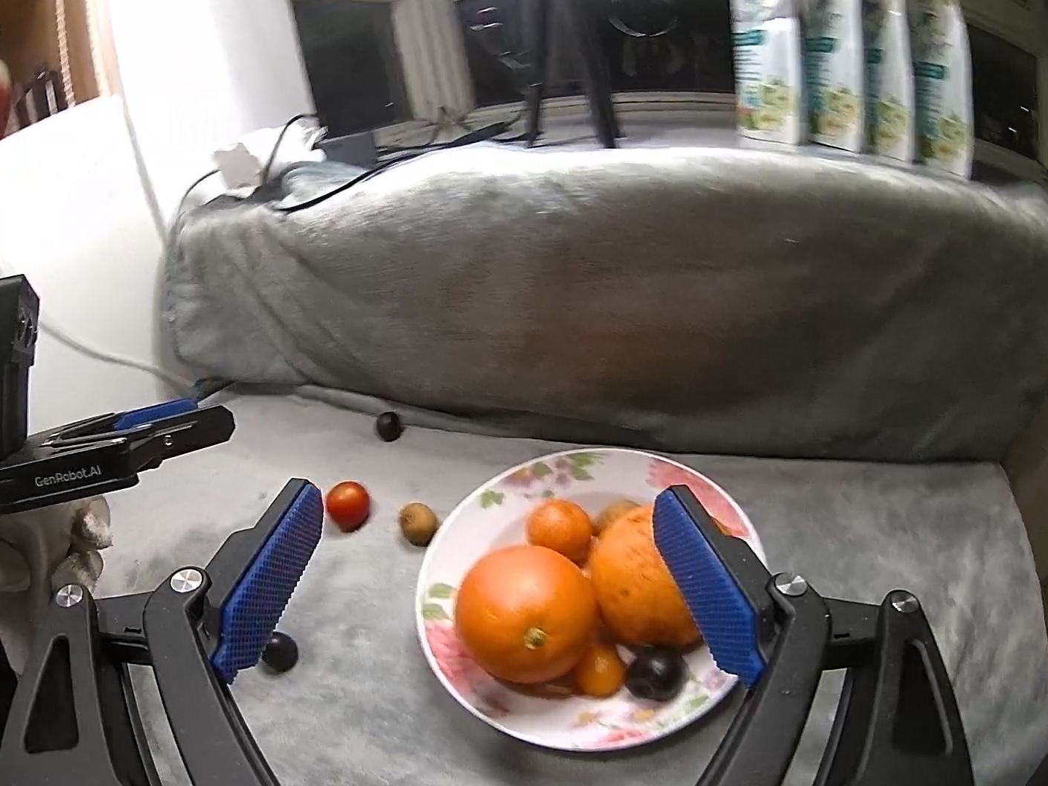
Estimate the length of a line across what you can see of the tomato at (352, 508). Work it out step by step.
Real size ~ 3.2 cm
Opposite edges: (333, 486), (364, 522)
Size in pixels = sqrt((364 - 333)**2 + (522 - 486)**2) = 48 px
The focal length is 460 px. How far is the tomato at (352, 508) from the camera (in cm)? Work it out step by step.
Depth = focal length * real size / size in pixels = 460 * 3.2 / 48 = 30.7 cm
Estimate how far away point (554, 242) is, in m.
0.247
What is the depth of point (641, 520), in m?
0.197
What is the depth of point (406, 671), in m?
0.204
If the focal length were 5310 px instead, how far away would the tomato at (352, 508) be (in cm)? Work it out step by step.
Depth = focal length * real size / size in pixels = 5310 * 3.2 / 48 = 354.0 cm
